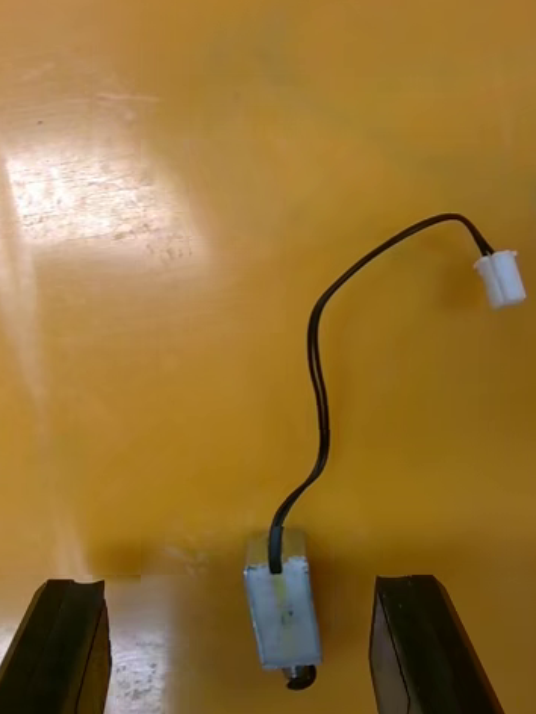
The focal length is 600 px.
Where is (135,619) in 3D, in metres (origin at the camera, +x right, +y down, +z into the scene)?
(-0.026, 0.051, 0.117)

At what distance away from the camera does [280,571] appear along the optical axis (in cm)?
10.2

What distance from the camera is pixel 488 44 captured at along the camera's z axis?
9.5 centimetres

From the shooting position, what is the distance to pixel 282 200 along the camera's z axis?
0.100m

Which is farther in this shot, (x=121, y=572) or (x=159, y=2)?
(x=121, y=572)

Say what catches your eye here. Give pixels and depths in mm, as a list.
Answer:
- small pale block (282, 610): 104 mm
- white plug (501, 277): 94 mm

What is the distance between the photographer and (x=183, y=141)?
0.322 ft

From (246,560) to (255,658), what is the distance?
0.088ft

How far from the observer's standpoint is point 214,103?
97 mm

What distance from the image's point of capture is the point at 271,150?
9.8cm

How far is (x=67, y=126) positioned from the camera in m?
0.097

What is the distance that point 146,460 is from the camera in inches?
4.34

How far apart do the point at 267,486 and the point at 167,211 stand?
0.173ft

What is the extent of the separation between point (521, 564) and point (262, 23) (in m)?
0.107

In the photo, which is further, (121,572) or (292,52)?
(121,572)

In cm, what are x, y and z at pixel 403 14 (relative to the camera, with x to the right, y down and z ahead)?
(2.2, -5.6, 9.4)

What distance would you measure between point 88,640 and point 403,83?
99 mm
